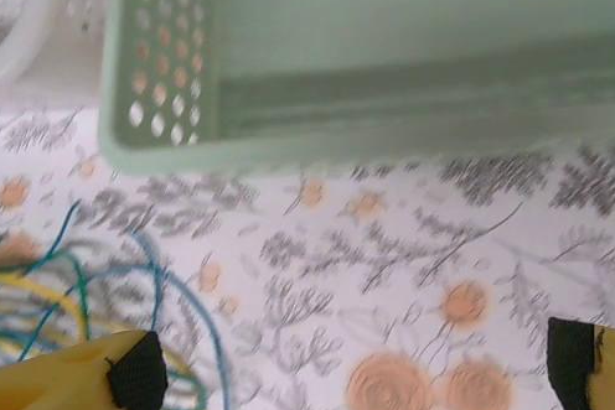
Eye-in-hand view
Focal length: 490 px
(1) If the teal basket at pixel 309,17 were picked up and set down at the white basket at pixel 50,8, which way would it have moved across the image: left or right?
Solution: left
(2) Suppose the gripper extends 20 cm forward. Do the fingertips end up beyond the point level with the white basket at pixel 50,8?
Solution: yes
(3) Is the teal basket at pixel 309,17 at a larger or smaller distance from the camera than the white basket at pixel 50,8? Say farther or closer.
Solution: farther
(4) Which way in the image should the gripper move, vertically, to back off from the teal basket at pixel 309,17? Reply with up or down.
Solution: down
